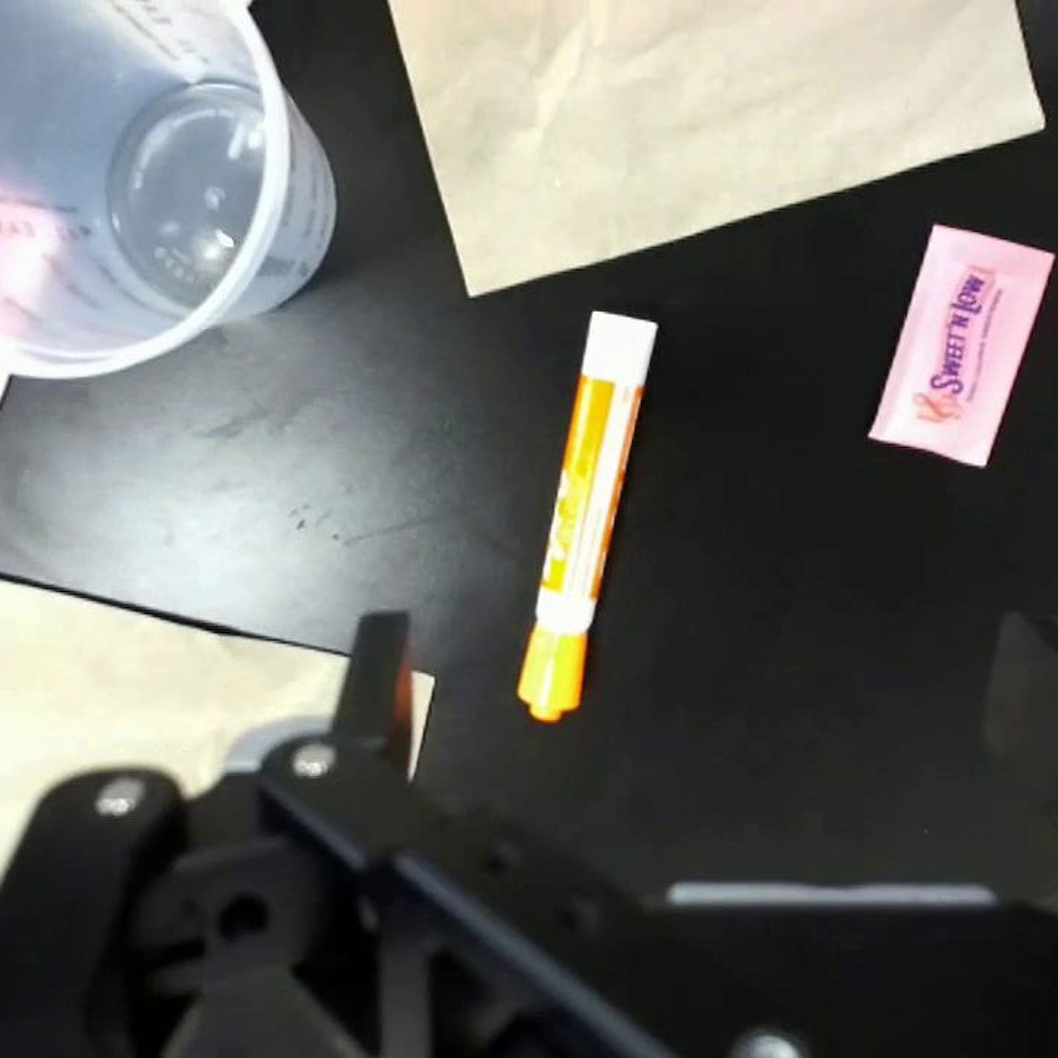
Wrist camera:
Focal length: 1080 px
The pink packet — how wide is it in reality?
Roughly 3.5 cm.
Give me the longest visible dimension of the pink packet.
Roughly 6.1 cm.
